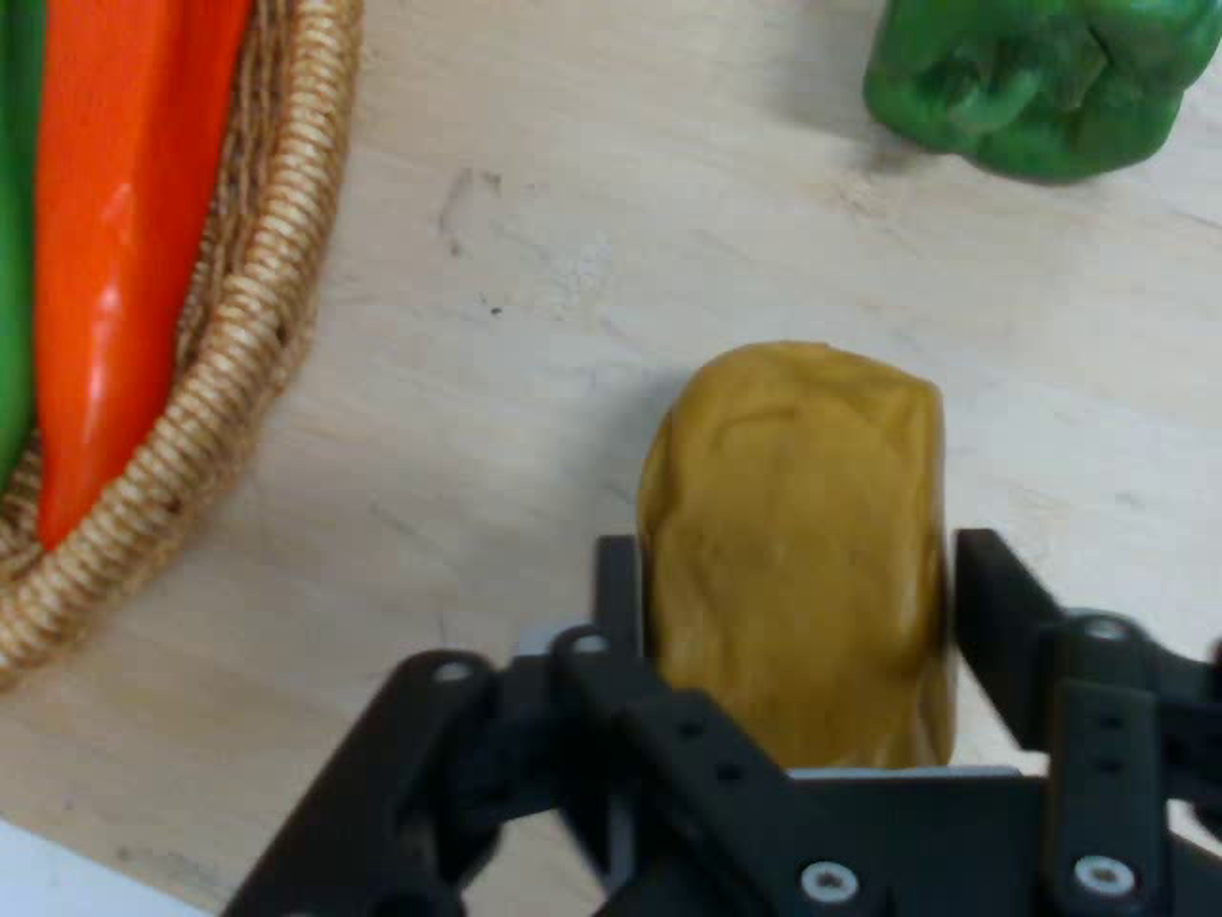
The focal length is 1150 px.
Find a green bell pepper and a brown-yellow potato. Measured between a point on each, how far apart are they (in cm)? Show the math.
Green bell pepper: at (1030, 75), depth ≈ 24.2 cm
Brown-yellow potato: at (799, 535), depth ≈ 18.2 cm
Offset across the image ≈ 10.8 cm
Depth offset = 24.2 − 18.2 = 6.0 cm
Straight-line distance = √(offset across the image² + depth offset²) = √(10.8² + 6.0²) = 12.4 cm
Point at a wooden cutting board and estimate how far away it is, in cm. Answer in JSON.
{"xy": [573, 287], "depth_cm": 26.0}
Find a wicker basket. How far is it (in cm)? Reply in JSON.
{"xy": [249, 308], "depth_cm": 18.7}
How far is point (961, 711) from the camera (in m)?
0.240
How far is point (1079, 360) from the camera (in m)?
0.256
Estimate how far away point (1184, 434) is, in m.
0.251
